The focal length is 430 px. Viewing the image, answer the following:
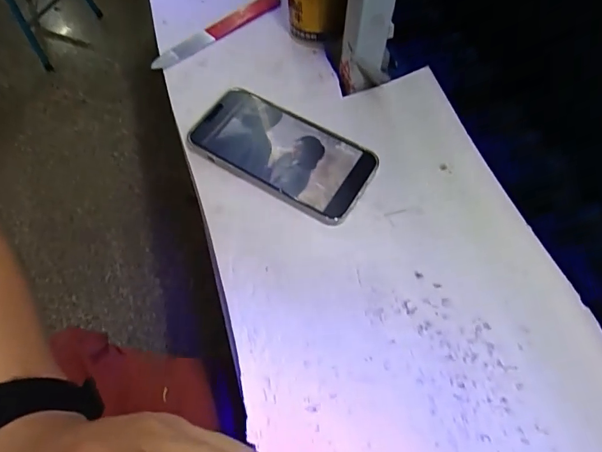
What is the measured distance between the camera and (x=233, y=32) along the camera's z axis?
0.452m

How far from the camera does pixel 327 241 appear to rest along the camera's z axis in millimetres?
345

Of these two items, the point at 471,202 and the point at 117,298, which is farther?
the point at 117,298

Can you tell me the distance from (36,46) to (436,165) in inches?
58.50

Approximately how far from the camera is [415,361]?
306 millimetres

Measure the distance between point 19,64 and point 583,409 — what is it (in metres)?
1.716

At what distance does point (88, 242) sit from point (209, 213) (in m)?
0.895

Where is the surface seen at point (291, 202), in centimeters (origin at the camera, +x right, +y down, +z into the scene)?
(-0.8, -2.0, 35.4)

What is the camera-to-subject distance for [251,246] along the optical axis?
0.342 meters

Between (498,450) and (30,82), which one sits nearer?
(498,450)

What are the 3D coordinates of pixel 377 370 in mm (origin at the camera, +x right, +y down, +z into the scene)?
(52, 99, 303)

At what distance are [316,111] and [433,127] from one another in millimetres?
110

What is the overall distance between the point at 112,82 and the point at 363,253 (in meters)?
1.312

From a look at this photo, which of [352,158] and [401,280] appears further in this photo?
[352,158]

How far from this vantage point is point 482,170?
1.222 feet

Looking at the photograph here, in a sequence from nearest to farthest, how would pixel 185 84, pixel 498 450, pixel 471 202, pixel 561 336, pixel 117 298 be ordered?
pixel 498 450 < pixel 561 336 < pixel 471 202 < pixel 185 84 < pixel 117 298

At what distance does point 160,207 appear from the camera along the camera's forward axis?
3.834 feet

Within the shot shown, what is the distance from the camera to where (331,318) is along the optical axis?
0.317 meters

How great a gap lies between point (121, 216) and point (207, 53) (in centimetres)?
84.4

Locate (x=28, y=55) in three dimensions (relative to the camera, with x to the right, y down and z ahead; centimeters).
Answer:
(-91.1, -57.0, 134.8)

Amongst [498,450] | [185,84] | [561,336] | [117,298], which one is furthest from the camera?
[117,298]

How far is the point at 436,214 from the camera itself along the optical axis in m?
0.362

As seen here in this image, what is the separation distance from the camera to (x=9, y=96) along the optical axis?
4.822 feet
